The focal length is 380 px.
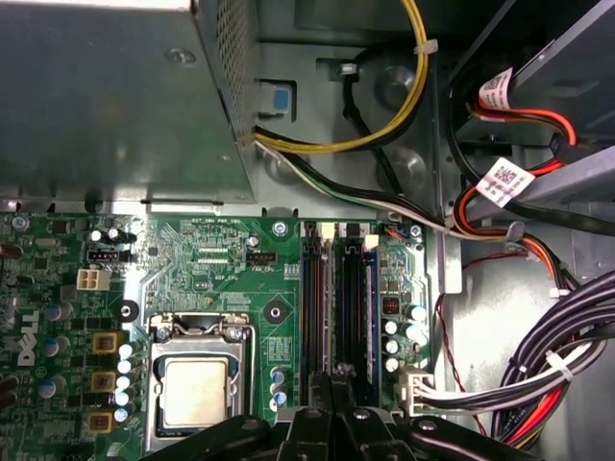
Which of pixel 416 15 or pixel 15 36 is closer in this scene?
pixel 15 36

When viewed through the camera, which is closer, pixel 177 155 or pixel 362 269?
pixel 177 155

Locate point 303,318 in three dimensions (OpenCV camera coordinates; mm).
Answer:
(-2, 42, 193)

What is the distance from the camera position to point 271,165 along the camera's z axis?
0.709 feet

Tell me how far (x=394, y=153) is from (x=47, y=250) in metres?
0.195

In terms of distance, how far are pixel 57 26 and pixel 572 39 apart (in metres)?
0.151

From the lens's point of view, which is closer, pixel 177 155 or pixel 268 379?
pixel 177 155

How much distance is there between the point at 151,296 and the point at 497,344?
0.193m

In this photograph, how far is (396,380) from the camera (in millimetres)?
186

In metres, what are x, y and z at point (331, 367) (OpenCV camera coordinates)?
(0.012, 0.065, 0.189)

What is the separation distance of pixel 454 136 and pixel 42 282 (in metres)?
0.206

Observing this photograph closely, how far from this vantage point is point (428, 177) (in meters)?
0.221

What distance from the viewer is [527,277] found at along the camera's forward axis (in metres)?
0.225

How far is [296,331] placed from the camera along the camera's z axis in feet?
0.641

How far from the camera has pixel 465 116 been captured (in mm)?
190

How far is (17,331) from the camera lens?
0.611ft

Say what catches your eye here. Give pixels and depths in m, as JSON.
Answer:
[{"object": "processor socket", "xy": [198, 388], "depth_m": 0.183}, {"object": "green motherboard", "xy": [221, 249], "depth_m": 0.199}]

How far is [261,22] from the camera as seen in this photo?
21.0 centimetres
